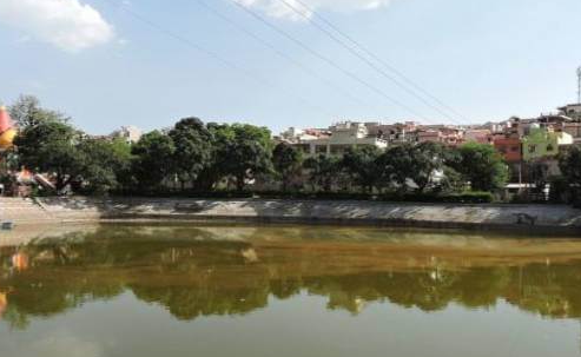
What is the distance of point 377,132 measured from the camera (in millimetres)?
75627

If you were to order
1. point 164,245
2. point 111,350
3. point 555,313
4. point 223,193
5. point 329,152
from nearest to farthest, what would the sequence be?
1. point 111,350
2. point 555,313
3. point 164,245
4. point 223,193
5. point 329,152

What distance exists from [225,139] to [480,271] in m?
36.8

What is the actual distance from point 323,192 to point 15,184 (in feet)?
83.0

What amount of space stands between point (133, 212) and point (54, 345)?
1549 inches

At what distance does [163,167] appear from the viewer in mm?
52743

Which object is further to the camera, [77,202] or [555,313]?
[77,202]

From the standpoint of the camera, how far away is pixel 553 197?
4285 cm

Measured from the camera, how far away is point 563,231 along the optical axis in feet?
126

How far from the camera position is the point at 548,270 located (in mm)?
22526

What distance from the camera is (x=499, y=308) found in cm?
1572

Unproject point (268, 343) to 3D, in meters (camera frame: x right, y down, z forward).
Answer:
(-0.43, 3.12, 11.72)

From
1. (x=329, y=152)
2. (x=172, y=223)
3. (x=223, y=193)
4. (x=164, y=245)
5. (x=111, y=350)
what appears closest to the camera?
(x=111, y=350)

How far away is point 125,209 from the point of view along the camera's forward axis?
50.4 meters

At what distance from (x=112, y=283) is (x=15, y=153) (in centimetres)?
4017

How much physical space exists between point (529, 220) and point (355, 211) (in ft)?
42.0

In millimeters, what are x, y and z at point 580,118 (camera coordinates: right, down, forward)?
(35683, -7407, 76061)

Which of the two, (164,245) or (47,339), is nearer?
(47,339)

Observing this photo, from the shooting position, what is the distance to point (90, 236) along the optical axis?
34.8 meters

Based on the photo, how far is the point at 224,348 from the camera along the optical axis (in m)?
11.3

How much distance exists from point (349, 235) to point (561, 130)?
1434 inches

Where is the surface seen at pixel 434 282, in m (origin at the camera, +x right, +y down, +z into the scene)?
(4.58, 3.30, 19.73)

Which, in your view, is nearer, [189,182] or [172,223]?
[172,223]
